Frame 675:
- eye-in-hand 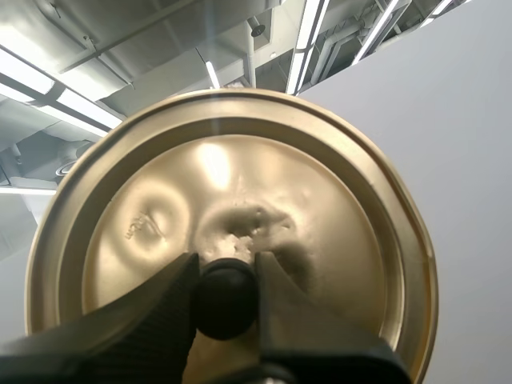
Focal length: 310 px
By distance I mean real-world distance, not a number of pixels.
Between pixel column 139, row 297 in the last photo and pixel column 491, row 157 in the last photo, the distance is 44.7 cm.
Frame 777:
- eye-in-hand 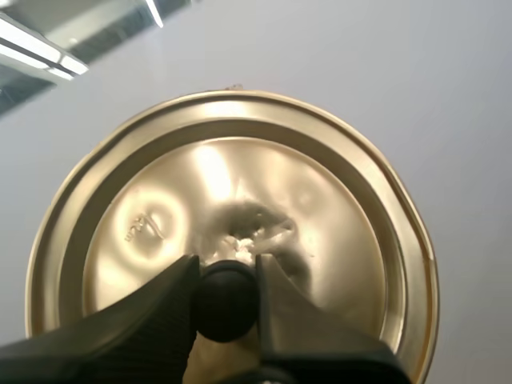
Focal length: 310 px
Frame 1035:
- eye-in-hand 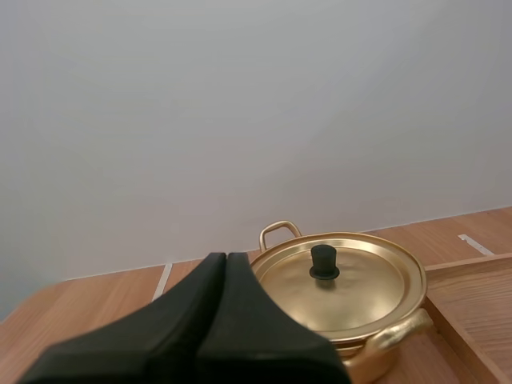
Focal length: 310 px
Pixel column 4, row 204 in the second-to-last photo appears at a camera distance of 35.3 cm.
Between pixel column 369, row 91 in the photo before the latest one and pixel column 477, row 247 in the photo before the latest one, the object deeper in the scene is pixel column 477, row 247 in the photo before the latest one.
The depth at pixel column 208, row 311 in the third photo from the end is 11.4 cm.
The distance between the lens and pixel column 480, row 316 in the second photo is 49.7 cm.
